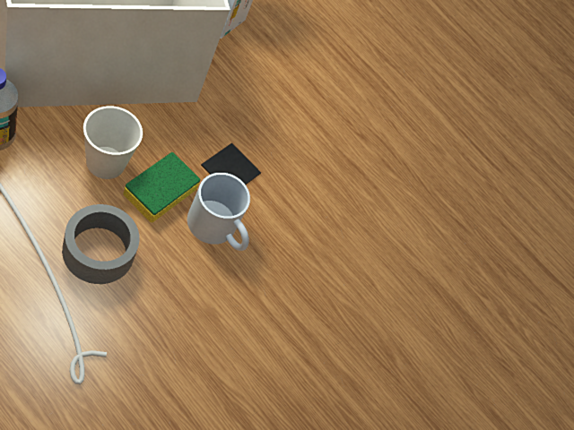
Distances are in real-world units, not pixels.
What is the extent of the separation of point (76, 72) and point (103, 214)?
22.0cm

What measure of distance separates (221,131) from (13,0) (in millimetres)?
390

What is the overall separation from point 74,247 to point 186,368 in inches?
8.77

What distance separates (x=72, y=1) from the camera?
1.38 m

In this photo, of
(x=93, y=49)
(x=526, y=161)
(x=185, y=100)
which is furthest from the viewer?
(x=526, y=161)

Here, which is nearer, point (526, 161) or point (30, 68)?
point (30, 68)

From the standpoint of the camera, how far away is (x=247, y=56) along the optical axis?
145.7 cm

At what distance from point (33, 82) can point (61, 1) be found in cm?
21.1

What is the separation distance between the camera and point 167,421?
3.636 ft

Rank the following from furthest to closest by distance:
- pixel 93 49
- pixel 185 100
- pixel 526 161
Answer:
1. pixel 526 161
2. pixel 185 100
3. pixel 93 49

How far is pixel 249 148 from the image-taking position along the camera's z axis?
1364 mm

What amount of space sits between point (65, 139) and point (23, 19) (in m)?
0.21

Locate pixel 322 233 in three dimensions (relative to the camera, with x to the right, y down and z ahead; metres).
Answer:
(0.055, 0.029, 1.327)

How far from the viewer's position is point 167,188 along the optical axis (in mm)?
1245

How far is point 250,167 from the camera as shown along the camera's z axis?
4.404 ft

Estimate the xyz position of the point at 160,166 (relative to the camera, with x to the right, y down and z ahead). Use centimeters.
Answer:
(-18.9, -7.3, 126.1)

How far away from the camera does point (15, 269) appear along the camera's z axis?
114.7 centimetres

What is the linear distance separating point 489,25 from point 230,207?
2.409 ft

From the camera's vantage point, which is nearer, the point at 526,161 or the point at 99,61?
the point at 99,61

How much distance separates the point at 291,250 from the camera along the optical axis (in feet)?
4.25

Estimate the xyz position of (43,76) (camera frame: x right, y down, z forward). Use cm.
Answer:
(-35.2, -20.0, 122.3)

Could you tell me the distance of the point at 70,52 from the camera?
1.19m
